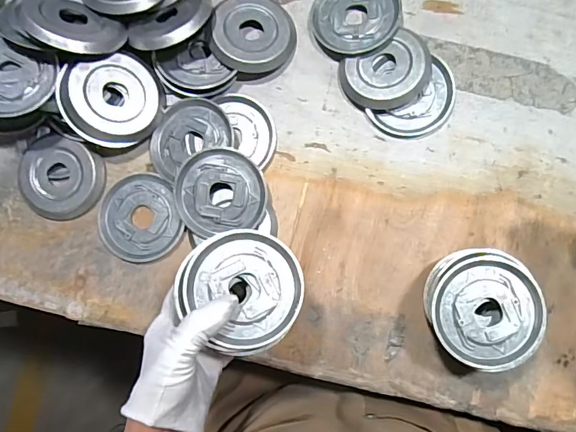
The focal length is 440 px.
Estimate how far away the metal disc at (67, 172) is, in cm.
42.8
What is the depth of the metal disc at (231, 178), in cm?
40.9
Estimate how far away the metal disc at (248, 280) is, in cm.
32.5
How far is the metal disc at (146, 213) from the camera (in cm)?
42.3
